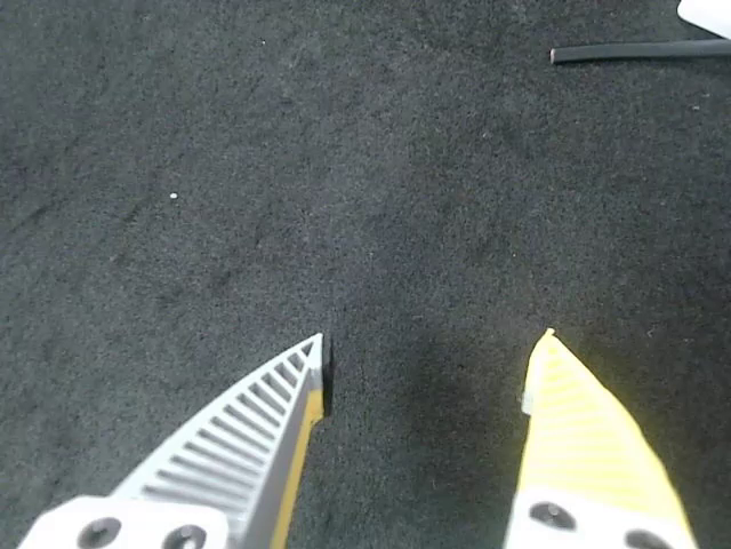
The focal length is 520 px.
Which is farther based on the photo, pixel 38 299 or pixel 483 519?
pixel 38 299

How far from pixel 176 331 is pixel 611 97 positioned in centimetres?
16.0

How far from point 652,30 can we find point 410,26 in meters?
0.080

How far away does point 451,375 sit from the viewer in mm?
159

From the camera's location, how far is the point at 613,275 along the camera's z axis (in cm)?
16.1

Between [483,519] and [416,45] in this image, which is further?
[416,45]

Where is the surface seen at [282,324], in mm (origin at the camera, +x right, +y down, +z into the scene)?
(-23, 18, 165)

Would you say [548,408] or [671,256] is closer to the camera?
[548,408]

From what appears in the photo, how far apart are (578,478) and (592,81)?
0.133 m

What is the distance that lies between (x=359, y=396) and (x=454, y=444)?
3.1 centimetres

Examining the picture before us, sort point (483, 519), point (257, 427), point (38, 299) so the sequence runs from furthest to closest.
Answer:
point (38, 299) > point (483, 519) > point (257, 427)

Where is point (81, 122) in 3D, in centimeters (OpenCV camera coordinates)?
(-9.5, -5.1, 18.2)

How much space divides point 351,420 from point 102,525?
9.4 cm

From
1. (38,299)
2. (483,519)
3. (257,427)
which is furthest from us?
(38,299)

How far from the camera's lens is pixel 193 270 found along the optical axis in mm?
170

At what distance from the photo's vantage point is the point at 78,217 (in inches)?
6.92

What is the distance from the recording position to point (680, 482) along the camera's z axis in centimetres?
14.9

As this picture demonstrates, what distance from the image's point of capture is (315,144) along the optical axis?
0.572 feet

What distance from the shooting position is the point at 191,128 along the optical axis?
0.179 m

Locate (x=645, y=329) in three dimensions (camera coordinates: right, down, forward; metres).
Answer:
(0.088, 0.018, 0.157)

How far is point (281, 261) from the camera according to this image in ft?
0.553

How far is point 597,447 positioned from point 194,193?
0.138m

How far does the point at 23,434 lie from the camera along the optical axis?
0.165 metres
